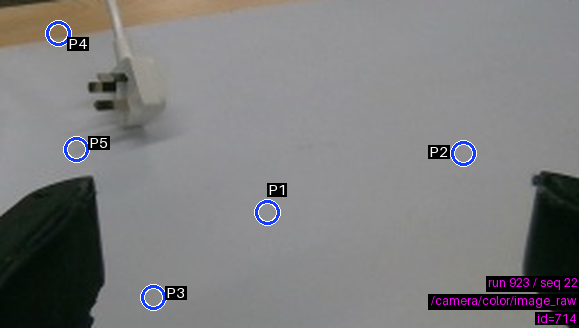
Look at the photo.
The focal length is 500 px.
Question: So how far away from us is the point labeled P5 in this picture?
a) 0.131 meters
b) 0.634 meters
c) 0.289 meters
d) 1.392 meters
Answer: c

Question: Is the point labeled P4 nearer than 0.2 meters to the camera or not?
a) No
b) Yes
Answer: a

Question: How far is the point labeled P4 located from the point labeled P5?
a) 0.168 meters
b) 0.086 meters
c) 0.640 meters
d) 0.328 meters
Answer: a

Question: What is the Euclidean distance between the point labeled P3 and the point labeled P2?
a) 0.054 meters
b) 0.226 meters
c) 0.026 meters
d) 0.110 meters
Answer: b

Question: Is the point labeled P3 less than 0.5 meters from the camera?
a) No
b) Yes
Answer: b

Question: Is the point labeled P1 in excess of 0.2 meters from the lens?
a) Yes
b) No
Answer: a

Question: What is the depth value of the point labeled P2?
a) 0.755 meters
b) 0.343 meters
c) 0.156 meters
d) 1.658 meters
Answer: b

